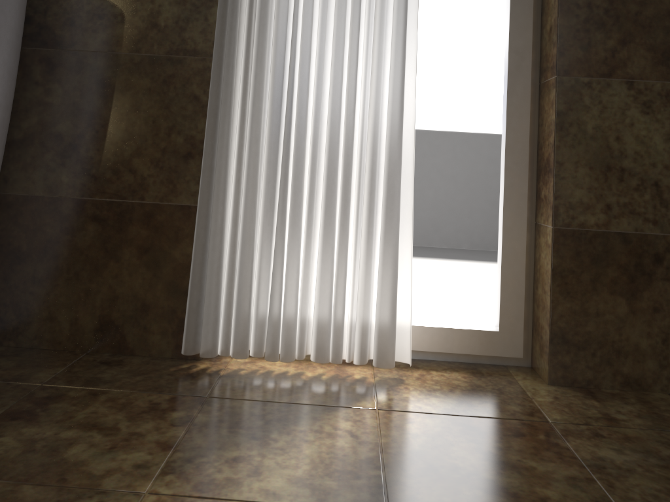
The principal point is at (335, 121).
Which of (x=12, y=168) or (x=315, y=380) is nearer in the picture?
(x=315, y=380)

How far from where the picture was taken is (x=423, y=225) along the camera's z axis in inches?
152

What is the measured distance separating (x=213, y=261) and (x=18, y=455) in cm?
50

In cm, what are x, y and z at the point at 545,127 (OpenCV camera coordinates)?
(52, 2, 140)

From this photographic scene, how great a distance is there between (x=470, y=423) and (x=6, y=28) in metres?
1.22

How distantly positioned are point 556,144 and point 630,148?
6.8 inches

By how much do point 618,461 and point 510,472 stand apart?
0.21 metres

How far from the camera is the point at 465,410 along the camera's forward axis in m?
1.12

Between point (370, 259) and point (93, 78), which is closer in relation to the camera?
point (370, 259)

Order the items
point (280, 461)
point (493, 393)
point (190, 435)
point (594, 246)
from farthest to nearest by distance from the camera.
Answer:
1. point (594, 246)
2. point (493, 393)
3. point (190, 435)
4. point (280, 461)

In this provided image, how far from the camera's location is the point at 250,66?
134cm

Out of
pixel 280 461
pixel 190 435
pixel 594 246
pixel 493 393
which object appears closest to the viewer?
pixel 280 461

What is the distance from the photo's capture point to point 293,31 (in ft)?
4.35

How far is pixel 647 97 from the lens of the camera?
4.38 feet

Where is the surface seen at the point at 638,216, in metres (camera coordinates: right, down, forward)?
(0.70, 0.22, 1.31)

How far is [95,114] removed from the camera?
1.37 m

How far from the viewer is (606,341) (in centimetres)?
129

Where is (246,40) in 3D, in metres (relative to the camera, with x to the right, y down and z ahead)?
(-0.21, -0.19, 1.34)

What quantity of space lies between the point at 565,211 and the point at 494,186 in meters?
2.62

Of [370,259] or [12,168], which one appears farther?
[12,168]

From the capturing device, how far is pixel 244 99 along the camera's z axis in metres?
1.32

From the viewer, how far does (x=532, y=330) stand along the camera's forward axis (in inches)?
55.7

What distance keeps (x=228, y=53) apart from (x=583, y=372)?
1.09 metres
